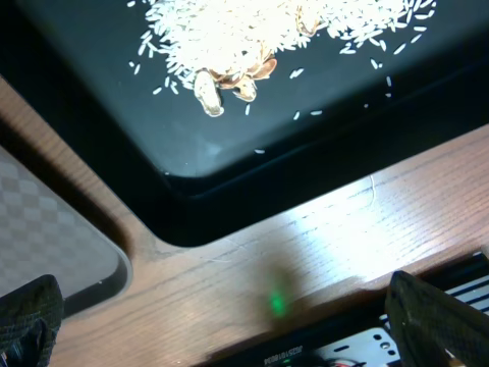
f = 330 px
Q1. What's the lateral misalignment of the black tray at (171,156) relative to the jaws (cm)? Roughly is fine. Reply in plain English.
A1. Approximately 3 cm left.

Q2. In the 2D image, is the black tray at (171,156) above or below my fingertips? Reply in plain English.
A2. In the 2D image, the black tray at (171,156) is above the fingertips.

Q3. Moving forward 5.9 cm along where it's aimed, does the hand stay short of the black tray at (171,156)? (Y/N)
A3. Y

